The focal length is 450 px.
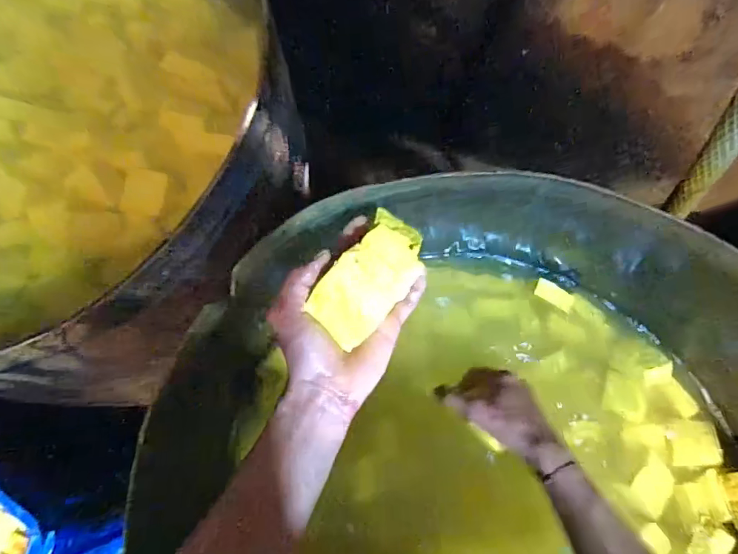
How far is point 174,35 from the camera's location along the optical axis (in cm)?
54.7

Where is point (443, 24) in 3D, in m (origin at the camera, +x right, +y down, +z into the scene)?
(0.156, -0.527, 0.943)

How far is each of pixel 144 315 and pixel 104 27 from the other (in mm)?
412

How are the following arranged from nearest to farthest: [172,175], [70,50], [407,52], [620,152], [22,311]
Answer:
[22,311] < [172,175] < [70,50] < [620,152] < [407,52]

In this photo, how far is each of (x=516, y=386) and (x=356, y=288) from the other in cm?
23.2

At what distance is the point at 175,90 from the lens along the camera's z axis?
1.724 feet

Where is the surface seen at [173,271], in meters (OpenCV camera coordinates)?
(-0.154, -0.004, 0.357)

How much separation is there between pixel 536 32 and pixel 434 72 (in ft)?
0.79

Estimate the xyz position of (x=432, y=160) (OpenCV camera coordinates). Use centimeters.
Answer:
(16.3, -30.0, 115.8)

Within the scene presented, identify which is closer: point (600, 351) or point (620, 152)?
point (600, 351)

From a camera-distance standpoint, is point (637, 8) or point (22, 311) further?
point (637, 8)

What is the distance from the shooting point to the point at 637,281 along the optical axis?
1.802 ft

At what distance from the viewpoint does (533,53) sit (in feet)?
2.91

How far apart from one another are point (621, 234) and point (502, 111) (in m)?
0.56

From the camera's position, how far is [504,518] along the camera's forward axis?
52.8 centimetres

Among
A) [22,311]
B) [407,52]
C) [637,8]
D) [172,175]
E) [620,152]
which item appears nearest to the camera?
[22,311]

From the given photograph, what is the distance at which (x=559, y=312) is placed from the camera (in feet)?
1.87

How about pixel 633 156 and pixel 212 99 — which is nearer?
pixel 212 99

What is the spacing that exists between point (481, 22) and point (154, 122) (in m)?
0.69

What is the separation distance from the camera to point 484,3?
0.87 m

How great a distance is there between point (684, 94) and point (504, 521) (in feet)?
2.53

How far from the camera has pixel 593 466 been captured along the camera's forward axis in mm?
509

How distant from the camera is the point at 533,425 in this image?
0.43 meters
